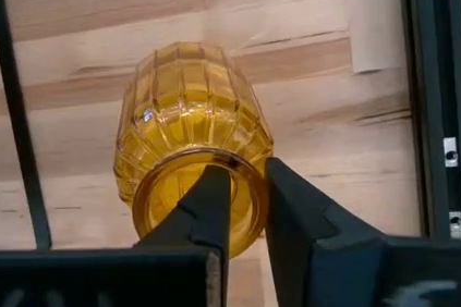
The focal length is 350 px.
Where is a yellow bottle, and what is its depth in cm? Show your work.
Pixel: (194, 126)
Edges: (117, 139), (269, 155)
Size in pixels = √((269 − 117)² + (155 − 139)²) = 153 px
True size ≈ 4.7 cm
Depth = focal length × true size ÷ size in pixels = 350 × 4.7 ÷ 153 = 10.8 cm
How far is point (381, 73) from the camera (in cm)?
18.4
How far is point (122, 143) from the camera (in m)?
0.109
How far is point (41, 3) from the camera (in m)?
0.216
